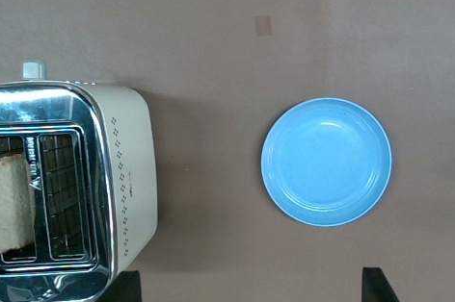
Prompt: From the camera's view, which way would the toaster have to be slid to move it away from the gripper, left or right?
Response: Left.

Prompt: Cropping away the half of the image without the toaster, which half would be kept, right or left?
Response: Left.

